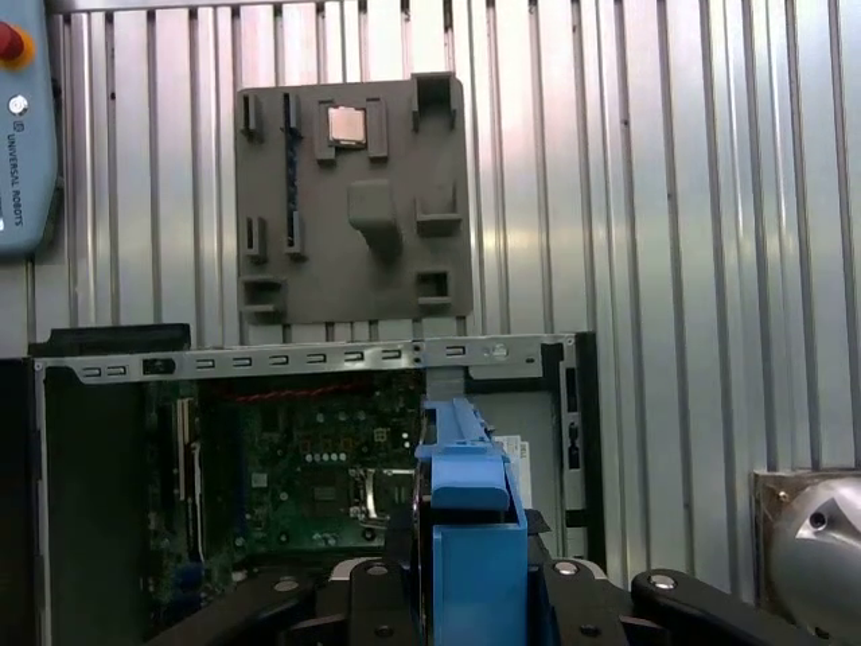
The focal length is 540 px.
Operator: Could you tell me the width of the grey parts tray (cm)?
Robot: 21 cm
